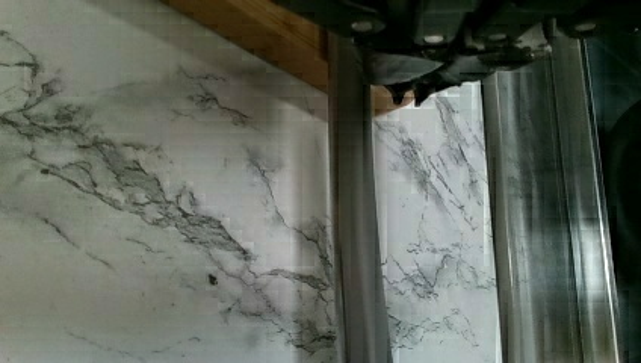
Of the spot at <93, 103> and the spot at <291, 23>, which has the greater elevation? spot at <291, 23>
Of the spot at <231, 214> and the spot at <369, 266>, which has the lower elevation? spot at <231, 214>
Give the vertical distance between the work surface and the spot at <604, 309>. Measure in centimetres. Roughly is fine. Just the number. 5
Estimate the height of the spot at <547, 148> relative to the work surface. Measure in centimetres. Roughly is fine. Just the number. 3
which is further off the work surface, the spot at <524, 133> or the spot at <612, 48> spot at <612, 48>
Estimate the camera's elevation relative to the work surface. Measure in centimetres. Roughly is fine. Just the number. 16
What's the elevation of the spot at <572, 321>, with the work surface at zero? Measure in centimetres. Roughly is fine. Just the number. 3
